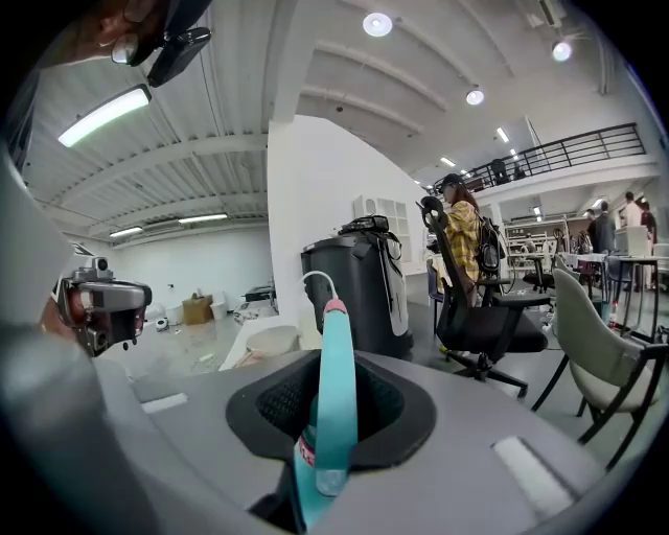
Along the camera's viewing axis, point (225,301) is 13 feet out.
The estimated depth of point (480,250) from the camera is 3 feet.
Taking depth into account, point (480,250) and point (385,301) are 3 feet apart.
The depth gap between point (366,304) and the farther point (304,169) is 4 feet.
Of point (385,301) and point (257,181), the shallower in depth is point (385,301).
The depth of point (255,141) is 5 feet.
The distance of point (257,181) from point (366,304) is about 10 feet.
